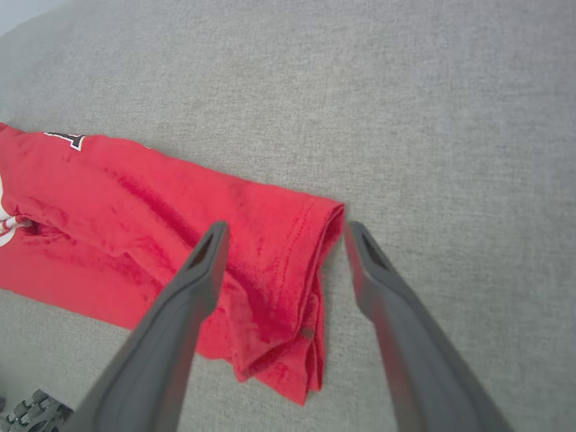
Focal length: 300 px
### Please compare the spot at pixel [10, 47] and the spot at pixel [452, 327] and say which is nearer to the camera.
spot at pixel [452, 327]

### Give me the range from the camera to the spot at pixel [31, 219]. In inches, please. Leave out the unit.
9.8

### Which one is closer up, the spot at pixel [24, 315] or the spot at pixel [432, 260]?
spot at pixel [432, 260]

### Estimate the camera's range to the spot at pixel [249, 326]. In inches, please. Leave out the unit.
6.1

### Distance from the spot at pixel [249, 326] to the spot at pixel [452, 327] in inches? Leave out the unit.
4.0

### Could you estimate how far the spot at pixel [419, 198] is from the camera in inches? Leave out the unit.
6.4

